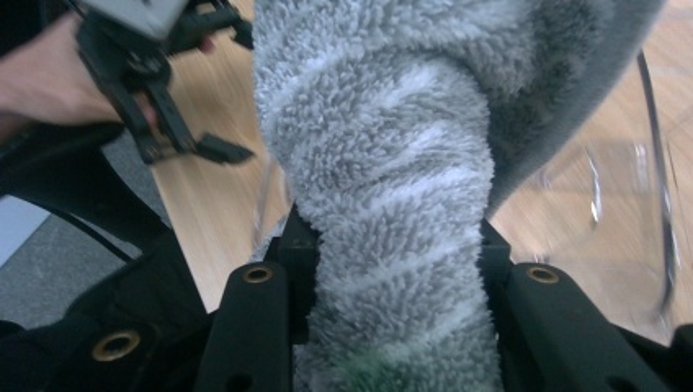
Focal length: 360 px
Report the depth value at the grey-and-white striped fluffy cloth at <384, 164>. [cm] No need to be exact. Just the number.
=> 7
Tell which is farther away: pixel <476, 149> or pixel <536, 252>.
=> pixel <536, 252>
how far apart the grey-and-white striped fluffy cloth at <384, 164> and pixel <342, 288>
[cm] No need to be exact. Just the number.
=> 3
